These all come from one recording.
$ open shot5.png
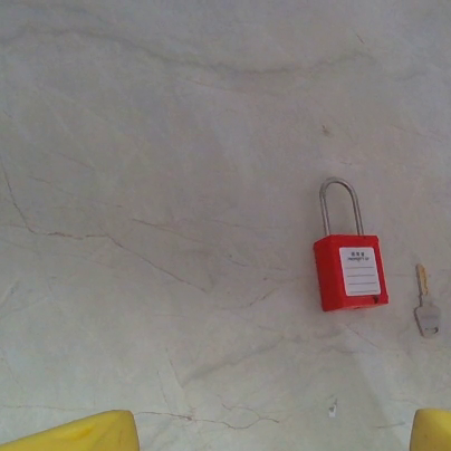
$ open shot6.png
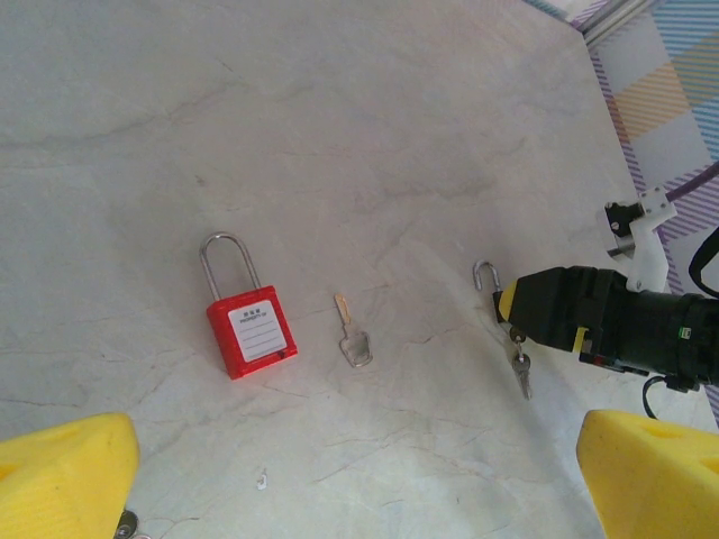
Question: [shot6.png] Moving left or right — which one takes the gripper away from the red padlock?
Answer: right

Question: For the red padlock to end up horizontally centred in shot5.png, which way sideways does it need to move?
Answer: left

